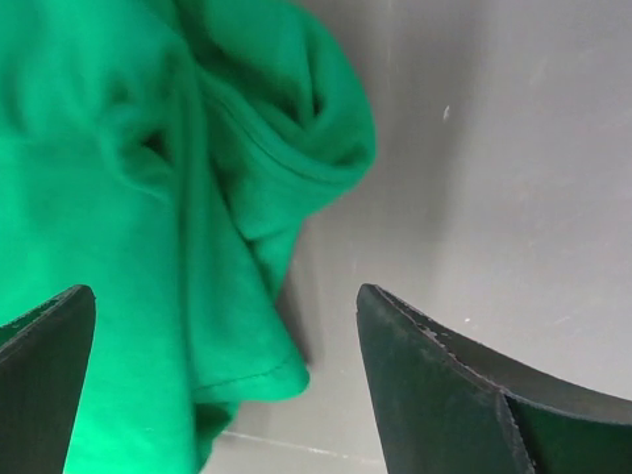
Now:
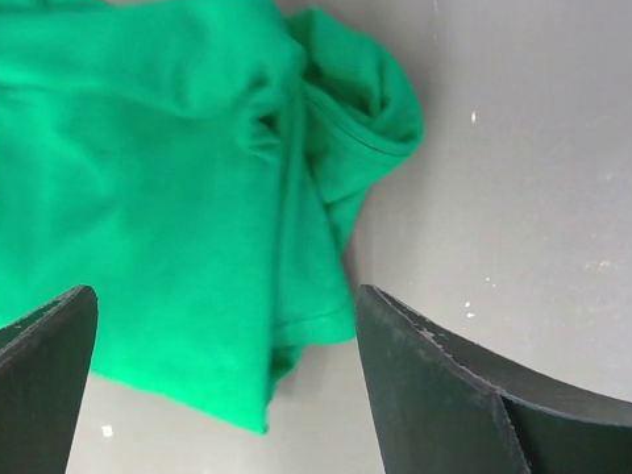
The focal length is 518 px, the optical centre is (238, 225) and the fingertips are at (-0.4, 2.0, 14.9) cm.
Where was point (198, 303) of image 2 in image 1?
[92, 379]
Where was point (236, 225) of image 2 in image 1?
[127, 283]
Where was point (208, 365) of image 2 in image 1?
[117, 446]
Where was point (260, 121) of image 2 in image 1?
[137, 144]
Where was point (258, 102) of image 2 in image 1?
[125, 123]
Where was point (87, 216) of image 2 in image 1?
out of view
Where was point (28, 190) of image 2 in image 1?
out of view
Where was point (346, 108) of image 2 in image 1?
[265, 112]
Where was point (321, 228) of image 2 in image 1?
[245, 272]
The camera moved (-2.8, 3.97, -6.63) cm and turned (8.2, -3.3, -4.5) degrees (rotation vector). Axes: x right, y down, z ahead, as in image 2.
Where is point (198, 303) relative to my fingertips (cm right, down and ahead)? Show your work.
Match in image 1: (92, 379)
Lens distortion: small
Without the rotation = (92, 379) rotated by (-8.2, 3.3, 4.5) degrees = (102, 449)
Parallax in y = 449 - 303 = 146 px
Pixels from centre = 449 - 225 = 224 px
Depth = (focal length * move down - pixels from centre * move ahead) / parallax = (518 * 3.97 - 224 * (-6.63)) / 146 = (2056.46 - (-1485.12)) / 146 = 3541.58 / 146 = 24.3 cm
Right of the camera = (x - centre x) * depth / focal length = (198 - 238) * 24.3 / 518 = -1.9 cm
Down from the camera = (y - centre y) * depth / focal length = (303 - 225) * 24.3 / 518 = 3.7 cm
From the fingertips = (right, down, depth) - fingertips = (-1.9, 3.7, 24.3) - (-0.4, 2.0, 14.9) = (-1.5, 1.7, 9.4) cm
Would the fingertips close on that exact spot? no
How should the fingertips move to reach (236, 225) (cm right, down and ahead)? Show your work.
Match in image 1: (127, 283)
Lens distortion: small
Without the rotation = (127, 283) rotated by (-8.2, 3.3, 4.5) degrees = (148, 351)
Parallax in y = 351 - 225 = 126 px
Pixels from centre = 351 - 225 = 126 px
Depth = (focal length * move down - pixels from centre * move ahead) / parallax = (518 * 3.97 - 126 * (-6.63)) / 126 = (2056.46 - (-835.38)) / 126 = 2891.84 / 126 = 23.0 cm
Right of the camera = (x - centre x) * depth / focal length = (236 - 238) * 23.0 / 518 = -0.1 cm
Down from the camera = (y - centre y) * depth / focal length = (225 - 225) * 23.0 / 518 = 0.0 cm
From the fingertips = (right, down, depth) - fingertips = (-0.1, 0.0, 23.0) - (-0.4, 2.0, 14.9) = (0.3, -2.0, 8.1) cm
Would the fingertips close on that exact spot? no
